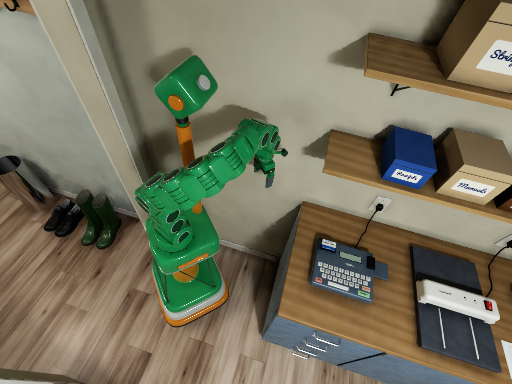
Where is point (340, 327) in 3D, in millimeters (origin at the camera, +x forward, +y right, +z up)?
(1069, 347, -557)

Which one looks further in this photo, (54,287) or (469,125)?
(54,287)

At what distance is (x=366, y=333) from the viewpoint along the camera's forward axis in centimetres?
106.3

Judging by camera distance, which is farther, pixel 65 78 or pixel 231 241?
pixel 231 241

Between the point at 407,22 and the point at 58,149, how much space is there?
2.090 meters

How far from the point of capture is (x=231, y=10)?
0.839m

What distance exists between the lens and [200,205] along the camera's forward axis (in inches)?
51.11

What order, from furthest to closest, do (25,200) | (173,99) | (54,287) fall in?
(25,200)
(54,287)
(173,99)

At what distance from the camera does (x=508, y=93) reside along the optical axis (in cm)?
61.6

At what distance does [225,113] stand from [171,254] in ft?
2.236

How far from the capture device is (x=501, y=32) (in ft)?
1.768

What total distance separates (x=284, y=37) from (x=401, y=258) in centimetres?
113.0

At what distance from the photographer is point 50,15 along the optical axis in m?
0.880

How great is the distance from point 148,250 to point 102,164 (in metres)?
0.755

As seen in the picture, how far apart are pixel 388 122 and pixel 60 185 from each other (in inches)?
99.29

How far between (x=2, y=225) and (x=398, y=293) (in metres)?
2.877

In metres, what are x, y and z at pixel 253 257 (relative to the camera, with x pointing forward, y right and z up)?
(2.135, -0.021, -0.538)

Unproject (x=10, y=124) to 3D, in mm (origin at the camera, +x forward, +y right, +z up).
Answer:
(1729, -1632, 449)

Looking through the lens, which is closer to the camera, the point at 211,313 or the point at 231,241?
the point at 211,313

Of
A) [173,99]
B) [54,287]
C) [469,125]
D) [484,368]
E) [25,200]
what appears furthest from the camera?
[25,200]

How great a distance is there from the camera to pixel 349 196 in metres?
1.327

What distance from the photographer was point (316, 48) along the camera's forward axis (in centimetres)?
85.2

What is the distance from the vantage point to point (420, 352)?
1038 millimetres
